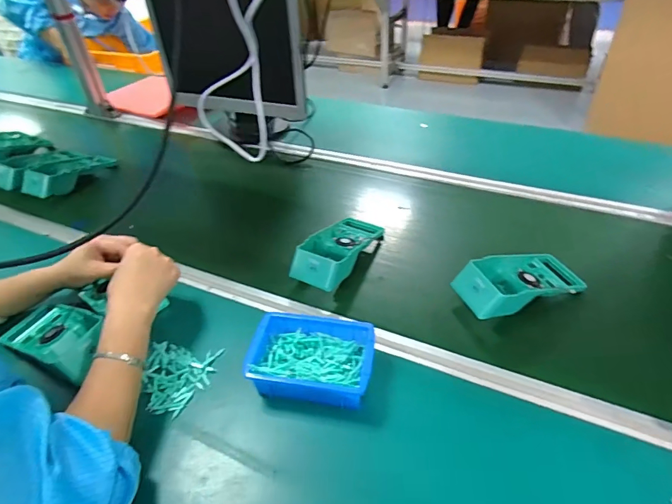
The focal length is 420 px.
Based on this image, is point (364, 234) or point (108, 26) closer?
point (364, 234)

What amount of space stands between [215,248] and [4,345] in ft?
1.061

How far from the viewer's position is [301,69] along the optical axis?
2.889 ft

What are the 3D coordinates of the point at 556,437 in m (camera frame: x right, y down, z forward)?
(0.244, 0.206, 0.471)

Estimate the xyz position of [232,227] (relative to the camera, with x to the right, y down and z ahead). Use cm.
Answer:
(-19.8, -4.8, 80.9)

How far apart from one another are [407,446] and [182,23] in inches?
37.50

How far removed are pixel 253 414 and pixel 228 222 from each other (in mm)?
419

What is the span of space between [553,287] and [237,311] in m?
0.457

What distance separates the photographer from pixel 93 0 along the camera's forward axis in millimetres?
1472

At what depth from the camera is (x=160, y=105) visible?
111.7cm

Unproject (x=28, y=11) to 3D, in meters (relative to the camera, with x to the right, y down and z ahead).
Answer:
(-0.925, -0.722, 1.275)

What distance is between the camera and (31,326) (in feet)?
1.954

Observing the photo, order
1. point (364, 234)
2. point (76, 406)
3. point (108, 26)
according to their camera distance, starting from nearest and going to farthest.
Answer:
point (76, 406) < point (364, 234) < point (108, 26)

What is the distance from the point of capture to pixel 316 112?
1.154 metres

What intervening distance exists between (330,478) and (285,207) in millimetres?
519

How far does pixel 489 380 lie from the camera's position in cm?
52.8

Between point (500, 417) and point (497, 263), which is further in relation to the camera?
point (497, 263)

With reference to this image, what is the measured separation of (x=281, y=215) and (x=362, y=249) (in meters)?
0.217

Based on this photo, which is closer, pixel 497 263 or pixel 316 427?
pixel 316 427

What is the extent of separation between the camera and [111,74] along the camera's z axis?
138.9cm

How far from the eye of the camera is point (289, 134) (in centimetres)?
104.9

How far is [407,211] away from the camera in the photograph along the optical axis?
808 mm

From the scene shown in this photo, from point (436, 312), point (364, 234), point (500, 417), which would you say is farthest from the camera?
point (364, 234)
